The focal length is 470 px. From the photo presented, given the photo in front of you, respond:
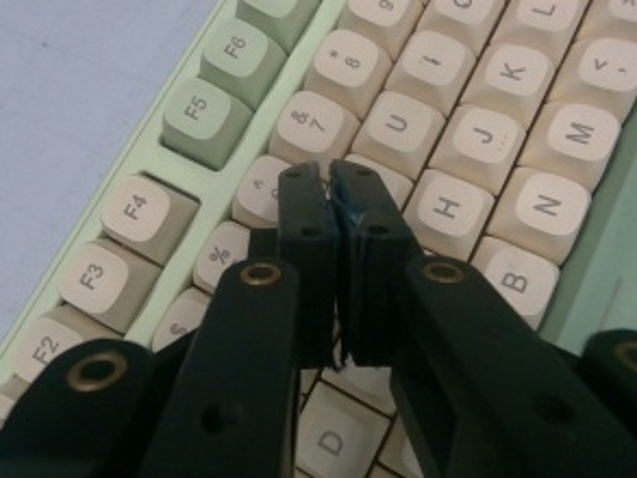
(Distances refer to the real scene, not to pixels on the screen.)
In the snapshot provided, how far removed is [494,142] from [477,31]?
0.103 feet

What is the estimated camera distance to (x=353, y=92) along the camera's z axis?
115 mm

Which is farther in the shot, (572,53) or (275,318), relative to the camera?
(572,53)

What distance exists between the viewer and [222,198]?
11.7 cm

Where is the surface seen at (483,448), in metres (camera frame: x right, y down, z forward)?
(0.019, 0.024, 0.054)

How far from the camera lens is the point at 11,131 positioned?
0.171 m

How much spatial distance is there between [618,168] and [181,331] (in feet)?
0.344

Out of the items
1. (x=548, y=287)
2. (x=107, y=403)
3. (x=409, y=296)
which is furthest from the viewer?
(x=548, y=287)

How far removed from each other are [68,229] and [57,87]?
0.058 meters

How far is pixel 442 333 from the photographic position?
0.211 feet

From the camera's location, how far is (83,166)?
16.2cm

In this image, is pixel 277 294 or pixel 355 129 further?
pixel 355 129

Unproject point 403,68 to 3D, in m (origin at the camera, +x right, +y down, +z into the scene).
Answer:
(0.021, -0.042, 0.116)

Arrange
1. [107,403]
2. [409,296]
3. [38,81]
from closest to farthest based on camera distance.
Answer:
[107,403]
[409,296]
[38,81]

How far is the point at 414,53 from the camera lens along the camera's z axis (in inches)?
4.59

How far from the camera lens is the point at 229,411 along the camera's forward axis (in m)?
0.053

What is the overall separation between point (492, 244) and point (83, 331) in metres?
0.094

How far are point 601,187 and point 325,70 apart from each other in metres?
0.070

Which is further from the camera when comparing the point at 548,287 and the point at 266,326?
the point at 548,287

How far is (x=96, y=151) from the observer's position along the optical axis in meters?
0.163

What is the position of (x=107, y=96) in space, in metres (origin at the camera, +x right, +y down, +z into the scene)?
(-0.077, -0.052, 0.169)

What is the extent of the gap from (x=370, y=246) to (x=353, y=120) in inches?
1.87

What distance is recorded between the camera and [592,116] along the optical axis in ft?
0.354
